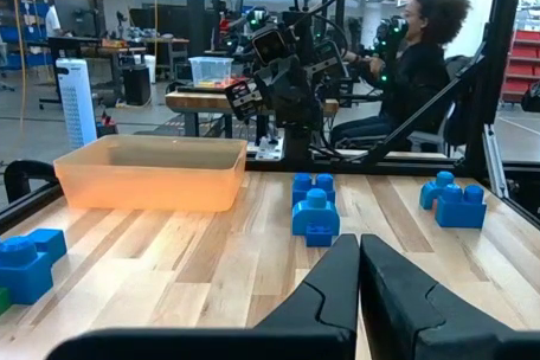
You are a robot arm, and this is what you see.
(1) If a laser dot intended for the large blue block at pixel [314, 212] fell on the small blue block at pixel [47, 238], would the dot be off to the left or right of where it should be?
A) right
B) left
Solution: B
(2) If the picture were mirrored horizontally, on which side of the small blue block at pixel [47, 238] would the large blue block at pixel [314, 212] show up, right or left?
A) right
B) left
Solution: B
